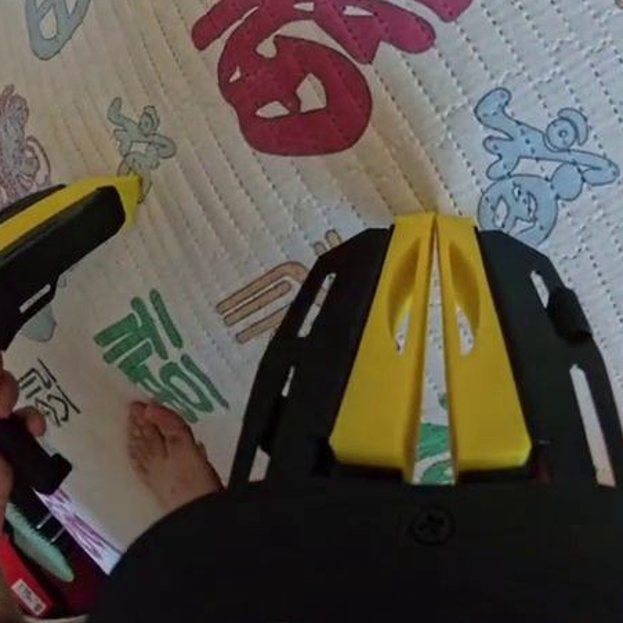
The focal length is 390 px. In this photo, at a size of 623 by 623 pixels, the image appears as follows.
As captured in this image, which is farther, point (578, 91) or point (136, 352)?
point (136, 352)

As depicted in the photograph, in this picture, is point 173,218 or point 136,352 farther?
point 136,352

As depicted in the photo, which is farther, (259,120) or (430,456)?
(430,456)

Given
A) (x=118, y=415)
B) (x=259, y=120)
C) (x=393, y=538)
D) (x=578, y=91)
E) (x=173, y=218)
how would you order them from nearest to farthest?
1. (x=393, y=538)
2. (x=578, y=91)
3. (x=259, y=120)
4. (x=173, y=218)
5. (x=118, y=415)

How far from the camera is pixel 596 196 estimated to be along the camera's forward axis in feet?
0.403

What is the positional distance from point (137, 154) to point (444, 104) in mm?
160

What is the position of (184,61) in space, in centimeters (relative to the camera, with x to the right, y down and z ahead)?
(-7.1, -11.6, 16.6)

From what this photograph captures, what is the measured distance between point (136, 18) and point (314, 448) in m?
0.224

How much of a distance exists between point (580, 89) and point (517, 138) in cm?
3.5

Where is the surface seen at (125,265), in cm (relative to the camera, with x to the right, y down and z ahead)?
(-11.1, -2.2, 22.4)

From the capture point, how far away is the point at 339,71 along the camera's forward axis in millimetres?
142

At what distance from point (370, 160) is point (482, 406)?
0.118 meters

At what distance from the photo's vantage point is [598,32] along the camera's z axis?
96mm

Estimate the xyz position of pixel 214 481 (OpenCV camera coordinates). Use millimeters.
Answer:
(-80, 131, 297)

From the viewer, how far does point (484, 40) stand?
0.116 meters

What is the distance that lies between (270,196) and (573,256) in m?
0.139

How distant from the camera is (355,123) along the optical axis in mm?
148

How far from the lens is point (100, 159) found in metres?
0.205

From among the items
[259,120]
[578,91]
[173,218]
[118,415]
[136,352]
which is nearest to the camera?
[578,91]

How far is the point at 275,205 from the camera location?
0.175 metres

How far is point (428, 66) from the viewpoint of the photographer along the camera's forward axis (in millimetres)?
129

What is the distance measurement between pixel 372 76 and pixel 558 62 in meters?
0.079

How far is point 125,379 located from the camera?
28.0 centimetres
